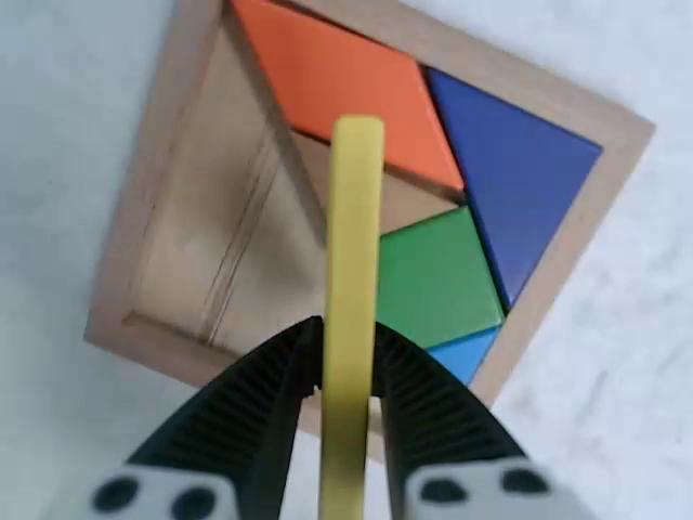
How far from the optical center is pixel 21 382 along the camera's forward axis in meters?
0.16

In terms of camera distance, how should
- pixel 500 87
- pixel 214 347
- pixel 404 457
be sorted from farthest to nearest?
pixel 214 347
pixel 500 87
pixel 404 457

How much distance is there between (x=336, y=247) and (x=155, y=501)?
0.05 meters

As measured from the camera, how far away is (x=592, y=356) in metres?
0.15

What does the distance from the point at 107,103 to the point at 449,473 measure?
126 millimetres

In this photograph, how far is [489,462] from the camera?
8.0 centimetres

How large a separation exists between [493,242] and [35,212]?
5.22 inches

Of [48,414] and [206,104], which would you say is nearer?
[206,104]

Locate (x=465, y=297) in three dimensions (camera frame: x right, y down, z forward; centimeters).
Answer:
(3.0, 1.0, 13.6)

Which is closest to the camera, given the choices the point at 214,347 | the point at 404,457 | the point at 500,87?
the point at 404,457

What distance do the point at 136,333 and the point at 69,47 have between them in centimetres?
8.2

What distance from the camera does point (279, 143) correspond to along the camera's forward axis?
133 millimetres

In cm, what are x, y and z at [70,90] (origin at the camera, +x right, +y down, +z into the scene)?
(-7.8, -4.6, 13.3)

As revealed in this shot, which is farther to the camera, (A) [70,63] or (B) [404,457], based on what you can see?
(A) [70,63]

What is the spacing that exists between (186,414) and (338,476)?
0.127 ft

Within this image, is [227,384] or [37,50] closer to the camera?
[227,384]

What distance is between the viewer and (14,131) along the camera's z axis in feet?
0.45

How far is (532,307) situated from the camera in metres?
0.14

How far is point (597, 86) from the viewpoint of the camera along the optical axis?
0.13m

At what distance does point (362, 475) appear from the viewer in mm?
110

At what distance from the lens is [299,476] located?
0.17 metres

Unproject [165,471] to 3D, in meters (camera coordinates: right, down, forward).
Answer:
(-0.030, 0.033, 0.077)

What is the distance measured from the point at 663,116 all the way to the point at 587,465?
11.0 cm
